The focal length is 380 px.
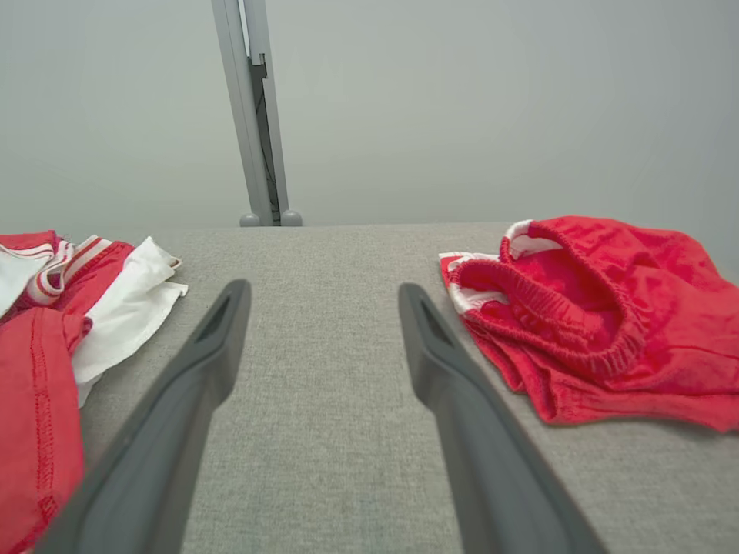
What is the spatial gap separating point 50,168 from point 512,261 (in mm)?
774

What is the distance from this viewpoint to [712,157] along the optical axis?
65.9cm

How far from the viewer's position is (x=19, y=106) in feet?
1.798

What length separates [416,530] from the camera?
6.05 inches

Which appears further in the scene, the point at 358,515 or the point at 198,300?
the point at 198,300

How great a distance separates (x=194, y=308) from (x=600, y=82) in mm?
660

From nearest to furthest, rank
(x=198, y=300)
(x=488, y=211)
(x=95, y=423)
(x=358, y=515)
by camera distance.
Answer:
(x=358, y=515), (x=95, y=423), (x=198, y=300), (x=488, y=211)

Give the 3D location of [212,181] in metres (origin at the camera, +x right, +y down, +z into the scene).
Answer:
(-0.278, -0.171, 0.640)

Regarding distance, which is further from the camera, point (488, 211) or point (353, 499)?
point (488, 211)

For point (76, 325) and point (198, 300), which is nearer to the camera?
point (76, 325)

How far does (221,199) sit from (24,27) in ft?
1.267

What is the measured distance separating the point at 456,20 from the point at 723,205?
1.928ft

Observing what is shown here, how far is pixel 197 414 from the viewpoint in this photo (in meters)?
0.067

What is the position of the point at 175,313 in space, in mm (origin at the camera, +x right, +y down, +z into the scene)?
(-140, 27, 259)

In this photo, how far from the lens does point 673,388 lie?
194 millimetres

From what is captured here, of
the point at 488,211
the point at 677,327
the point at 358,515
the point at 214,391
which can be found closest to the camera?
the point at 214,391

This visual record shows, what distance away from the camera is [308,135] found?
61.6 cm

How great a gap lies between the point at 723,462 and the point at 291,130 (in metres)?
0.615

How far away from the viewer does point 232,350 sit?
0.081m

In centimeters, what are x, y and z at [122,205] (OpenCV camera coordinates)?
(-46.2, -13.4, 65.1)

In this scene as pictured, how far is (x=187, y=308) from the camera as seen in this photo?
0.264m

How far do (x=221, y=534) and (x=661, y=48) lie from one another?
0.779 m

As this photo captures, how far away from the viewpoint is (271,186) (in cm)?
68.4
